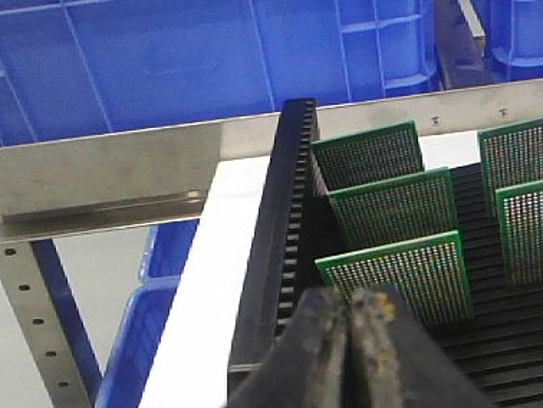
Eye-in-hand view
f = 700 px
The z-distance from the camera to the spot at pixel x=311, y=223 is 33.1 cm.
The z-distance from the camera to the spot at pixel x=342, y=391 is 10.6 cm.
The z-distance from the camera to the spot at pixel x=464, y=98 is 56.7 cm.
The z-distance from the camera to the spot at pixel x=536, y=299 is 33.6 cm.
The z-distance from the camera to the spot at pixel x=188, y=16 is 54.5 cm.
